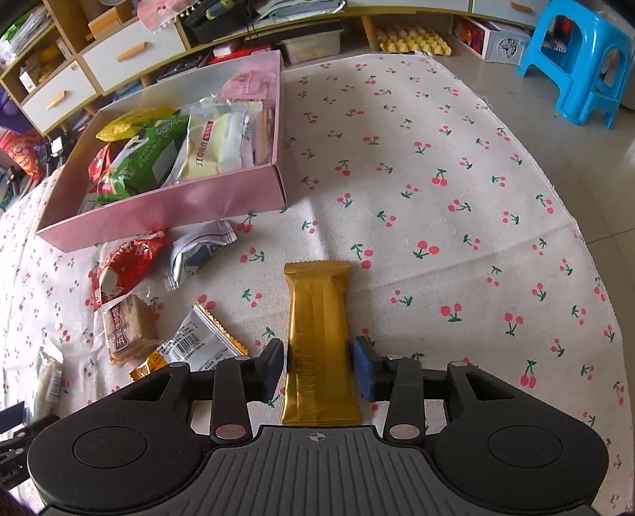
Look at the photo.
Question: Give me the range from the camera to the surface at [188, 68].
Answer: 77.1 cm

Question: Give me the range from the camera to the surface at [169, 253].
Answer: 19.9 cm

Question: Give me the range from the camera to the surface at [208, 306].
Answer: 18.5 cm

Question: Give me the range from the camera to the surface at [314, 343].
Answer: 13.4 cm

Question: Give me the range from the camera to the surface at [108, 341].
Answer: 16.1 cm

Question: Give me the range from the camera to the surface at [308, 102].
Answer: 26.5 cm

